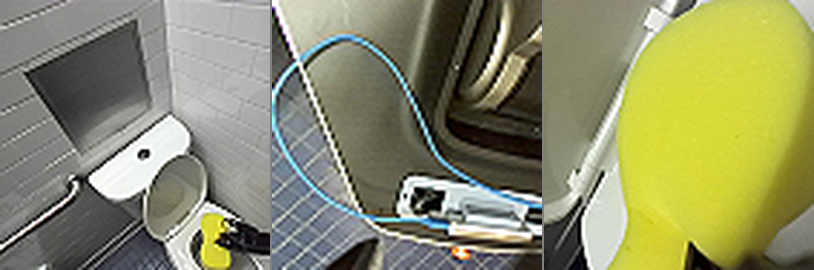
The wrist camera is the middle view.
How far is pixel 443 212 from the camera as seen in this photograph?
36.6 centimetres

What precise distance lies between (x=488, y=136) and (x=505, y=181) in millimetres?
61

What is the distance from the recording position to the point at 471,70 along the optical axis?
288 millimetres

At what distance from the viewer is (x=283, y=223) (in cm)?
72.4

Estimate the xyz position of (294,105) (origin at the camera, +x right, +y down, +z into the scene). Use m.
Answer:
(-0.228, -0.060, 0.639)

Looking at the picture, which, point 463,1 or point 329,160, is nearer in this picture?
point 463,1

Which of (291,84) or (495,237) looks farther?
(291,84)

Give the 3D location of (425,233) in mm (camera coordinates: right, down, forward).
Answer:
(23, 118, 368)

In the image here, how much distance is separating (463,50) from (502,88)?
61 millimetres

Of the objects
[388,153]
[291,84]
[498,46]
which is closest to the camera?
[498,46]

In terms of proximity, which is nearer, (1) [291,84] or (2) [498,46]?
(2) [498,46]

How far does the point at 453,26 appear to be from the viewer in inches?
12.14

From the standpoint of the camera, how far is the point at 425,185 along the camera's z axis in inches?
14.17

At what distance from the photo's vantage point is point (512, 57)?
0.243 metres

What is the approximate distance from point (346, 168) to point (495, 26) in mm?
210

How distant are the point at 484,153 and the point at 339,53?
184 mm

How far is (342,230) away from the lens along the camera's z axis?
75.6 cm

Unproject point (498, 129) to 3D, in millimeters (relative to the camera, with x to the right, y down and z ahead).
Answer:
(120, -7, 399)

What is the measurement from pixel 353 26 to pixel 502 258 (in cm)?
80.0

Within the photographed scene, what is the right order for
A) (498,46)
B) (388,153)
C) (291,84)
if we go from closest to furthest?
(498,46) → (388,153) → (291,84)

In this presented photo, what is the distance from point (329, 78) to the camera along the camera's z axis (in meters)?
0.311

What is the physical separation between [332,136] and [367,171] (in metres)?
0.055

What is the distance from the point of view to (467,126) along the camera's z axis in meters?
0.381
